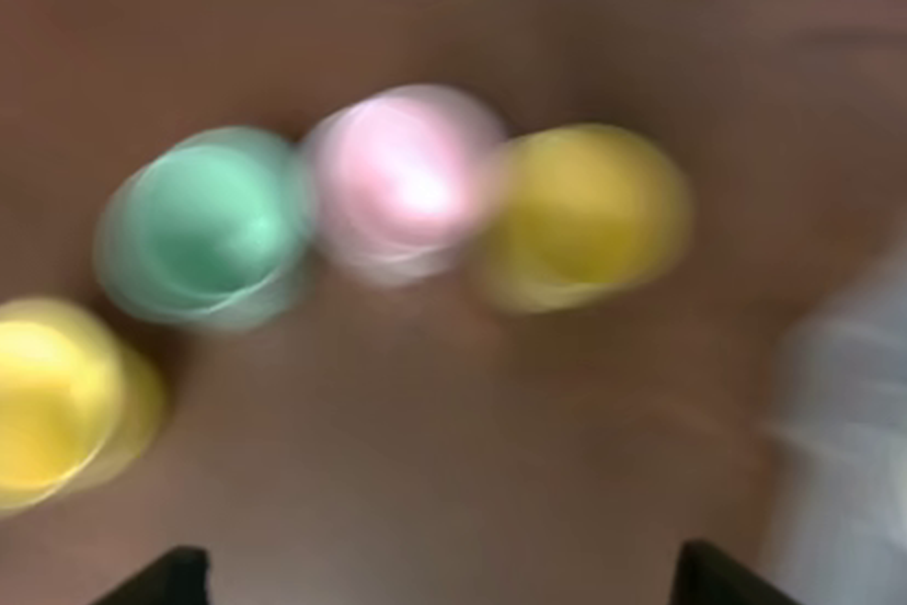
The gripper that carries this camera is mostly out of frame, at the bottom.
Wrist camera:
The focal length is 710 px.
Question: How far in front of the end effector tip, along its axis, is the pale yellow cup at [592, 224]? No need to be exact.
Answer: 0.23 m

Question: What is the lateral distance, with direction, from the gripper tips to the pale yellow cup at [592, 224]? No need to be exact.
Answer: 0.07 m to the right

